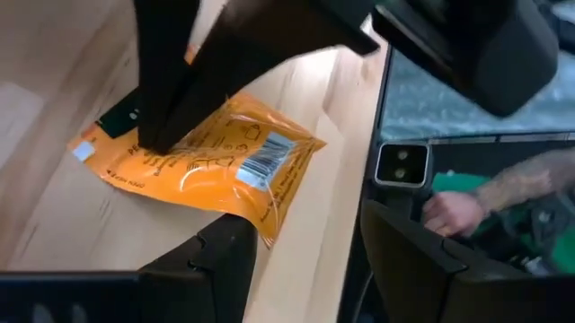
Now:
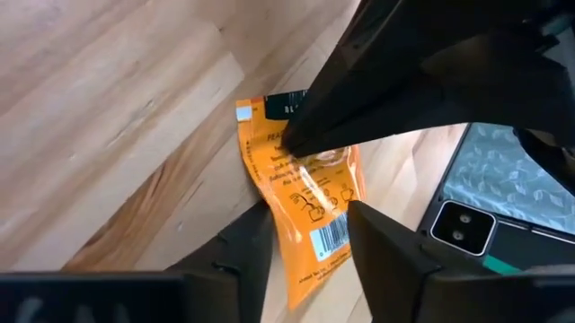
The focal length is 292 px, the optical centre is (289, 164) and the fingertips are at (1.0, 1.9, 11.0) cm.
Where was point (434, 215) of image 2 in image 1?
[375, 161]
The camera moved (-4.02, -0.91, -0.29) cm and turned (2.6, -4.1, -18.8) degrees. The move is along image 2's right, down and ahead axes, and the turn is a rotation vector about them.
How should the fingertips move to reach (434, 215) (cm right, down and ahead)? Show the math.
Match in image 1: (375, 161)
Lens distortion: small
Without the rotation = (375, 161) rotated by (-2.6, 4.1, 18.8) degrees = (392, 206)
Disparity in x = 392 - 434 = -42 px
Pixels from centre = 392 - 289 = 103 px
Depth = (focal length * move right - pixels from centre * move ahead) / disparity = (292 * (-4.02) - 103 * (-0.29)) / (-42) = (-1173.84 - (-29.87)) / (-42) = -1143.97 / (-42) = 27.2 cm
Right of the camera = (x - centre x) * depth / focal length = (434 - 289) * 27.2 / 292 = 13.5 cm
Down from the camera = (y - centre y) * depth / focal length = (215 - 164) * 27.2 / 292 = 4.8 cm
Offset = (right, down, depth) - fingertips = (13.5, 4.8, 27.2) - (1.0, 1.9, 11.0) = (12.5, 2.9, 16.2) cm
Would closing now pinch that exact spot? no
